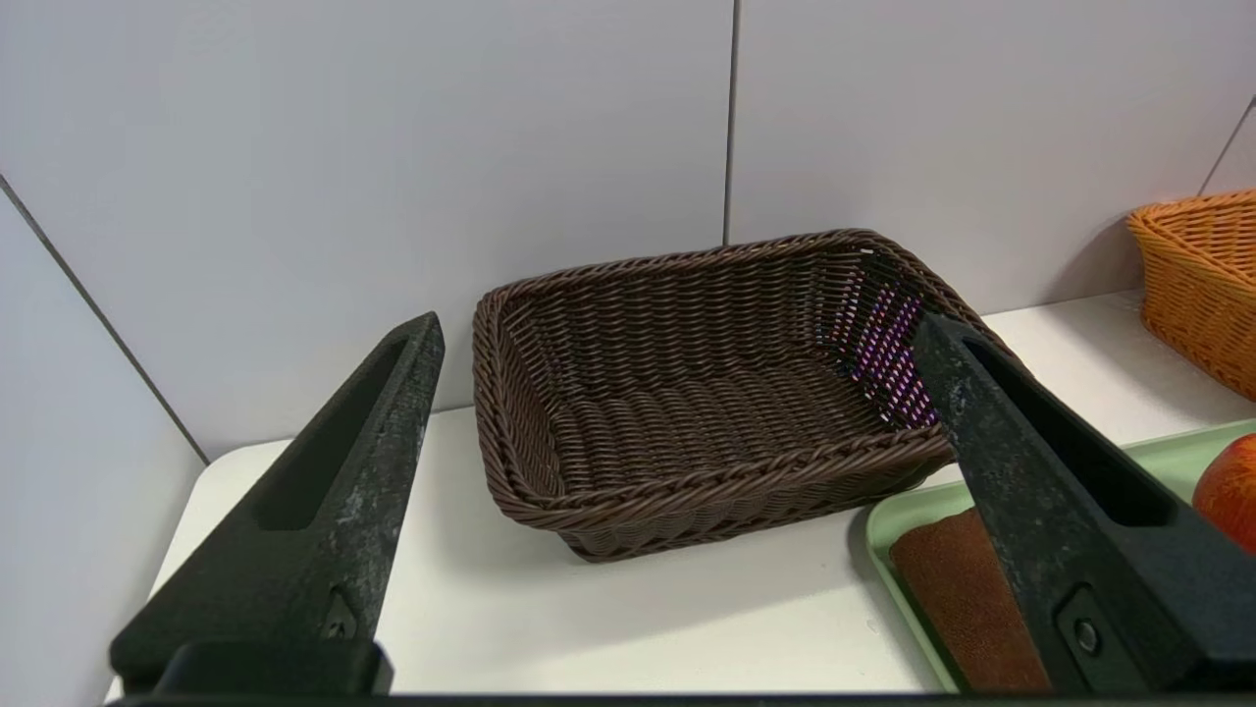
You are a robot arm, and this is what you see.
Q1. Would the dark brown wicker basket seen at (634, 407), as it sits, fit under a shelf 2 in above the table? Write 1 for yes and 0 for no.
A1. 0

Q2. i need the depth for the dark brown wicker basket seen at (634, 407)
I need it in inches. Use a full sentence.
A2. Looking through the camera, the dark brown wicker basket seen at (634, 407) is about 18.4 in away.

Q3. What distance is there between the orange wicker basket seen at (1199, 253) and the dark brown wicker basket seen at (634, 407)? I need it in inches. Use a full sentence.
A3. The distance from the orange wicker basket seen at (1199, 253) to the dark brown wicker basket seen at (634, 407) is 16.7 in.

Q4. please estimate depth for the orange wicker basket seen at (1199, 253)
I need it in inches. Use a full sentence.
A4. The z-distance from the camera to the orange wicker basket seen at (1199, 253) is 17.8 in.

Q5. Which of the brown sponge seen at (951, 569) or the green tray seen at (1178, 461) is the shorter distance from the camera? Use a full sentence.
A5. Out of the brown sponge seen at (951, 569) and the green tray seen at (1178, 461), closest to the camera is the brown sponge.

